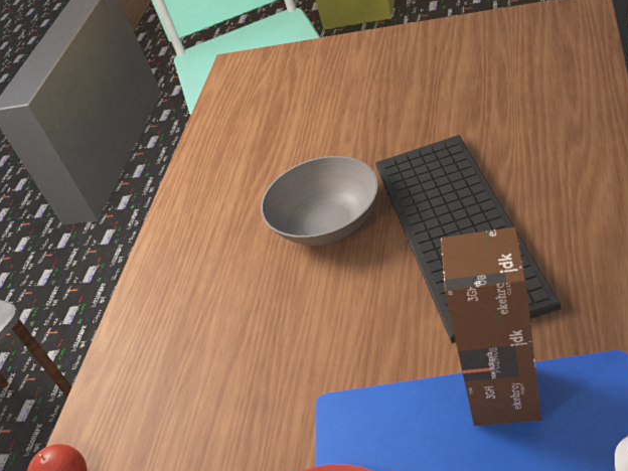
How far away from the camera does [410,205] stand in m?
1.083

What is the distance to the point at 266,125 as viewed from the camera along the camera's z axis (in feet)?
4.422

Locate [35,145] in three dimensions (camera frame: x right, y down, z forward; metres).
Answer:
(-0.910, -0.295, 2.551)

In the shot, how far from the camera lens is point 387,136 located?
1.236m

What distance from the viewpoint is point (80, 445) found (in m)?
0.946

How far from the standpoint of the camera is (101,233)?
271.1 centimetres

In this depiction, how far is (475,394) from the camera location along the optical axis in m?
0.790

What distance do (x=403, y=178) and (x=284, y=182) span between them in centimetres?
17.1

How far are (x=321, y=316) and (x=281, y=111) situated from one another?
0.492 metres

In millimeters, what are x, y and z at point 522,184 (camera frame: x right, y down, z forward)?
(283, -69, 1078)

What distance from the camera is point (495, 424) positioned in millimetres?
824

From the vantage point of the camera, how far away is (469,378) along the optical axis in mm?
773

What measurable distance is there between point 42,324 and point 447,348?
1.841m

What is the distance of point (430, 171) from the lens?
3.695 ft

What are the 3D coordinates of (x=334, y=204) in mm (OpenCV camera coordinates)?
(30, -44, 1143)

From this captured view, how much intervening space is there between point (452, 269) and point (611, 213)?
0.389 meters
